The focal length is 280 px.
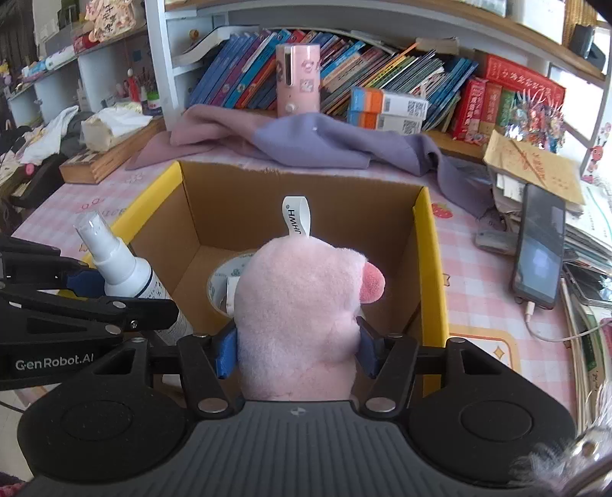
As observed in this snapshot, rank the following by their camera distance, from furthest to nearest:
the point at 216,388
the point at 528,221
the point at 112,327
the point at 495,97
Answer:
the point at 495,97 > the point at 528,221 > the point at 112,327 > the point at 216,388

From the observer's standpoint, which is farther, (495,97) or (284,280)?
(495,97)

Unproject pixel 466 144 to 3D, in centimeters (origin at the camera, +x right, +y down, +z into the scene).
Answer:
(35.3, -22.7, 48.4)

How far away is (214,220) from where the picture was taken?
0.296 metres

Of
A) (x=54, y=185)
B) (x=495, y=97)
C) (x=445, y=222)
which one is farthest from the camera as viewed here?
(x=54, y=185)

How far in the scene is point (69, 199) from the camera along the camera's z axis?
0.443 metres

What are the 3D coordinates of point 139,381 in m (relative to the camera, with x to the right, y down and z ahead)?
(-0.040, 0.032, 0.059)

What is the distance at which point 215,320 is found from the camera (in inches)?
10.38

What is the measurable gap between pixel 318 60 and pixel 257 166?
0.750 ft

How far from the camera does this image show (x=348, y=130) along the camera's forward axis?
17.26 inches

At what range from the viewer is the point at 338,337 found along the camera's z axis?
0.359 ft

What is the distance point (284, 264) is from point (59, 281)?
0.437 feet

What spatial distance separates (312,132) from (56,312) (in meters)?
0.436

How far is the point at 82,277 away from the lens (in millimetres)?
133

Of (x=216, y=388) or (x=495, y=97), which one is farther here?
(x=495, y=97)

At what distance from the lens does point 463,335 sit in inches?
9.63

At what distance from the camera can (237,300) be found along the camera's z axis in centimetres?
12.1

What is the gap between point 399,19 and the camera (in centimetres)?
44.4

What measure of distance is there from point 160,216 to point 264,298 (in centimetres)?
18.0

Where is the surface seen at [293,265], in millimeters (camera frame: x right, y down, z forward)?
(-1, 4, 115)

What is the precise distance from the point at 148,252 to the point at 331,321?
19.5cm

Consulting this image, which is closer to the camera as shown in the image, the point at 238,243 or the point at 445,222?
the point at 238,243

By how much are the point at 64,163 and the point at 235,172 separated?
1.756 ft
